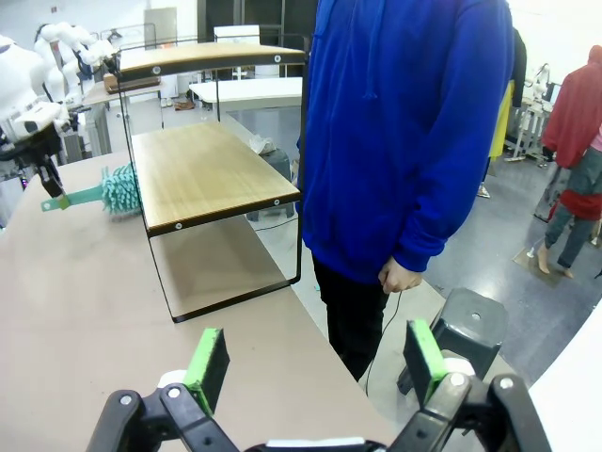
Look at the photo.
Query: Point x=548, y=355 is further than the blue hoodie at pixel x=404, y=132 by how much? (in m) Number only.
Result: 0.815
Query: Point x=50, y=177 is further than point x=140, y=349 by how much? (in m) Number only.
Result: 0.081
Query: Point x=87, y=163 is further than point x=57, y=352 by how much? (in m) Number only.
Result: 0.559
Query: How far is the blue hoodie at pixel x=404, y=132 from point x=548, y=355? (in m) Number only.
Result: 1.557
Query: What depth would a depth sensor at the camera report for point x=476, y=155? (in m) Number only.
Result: 0.442
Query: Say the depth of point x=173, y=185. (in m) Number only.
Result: 0.457
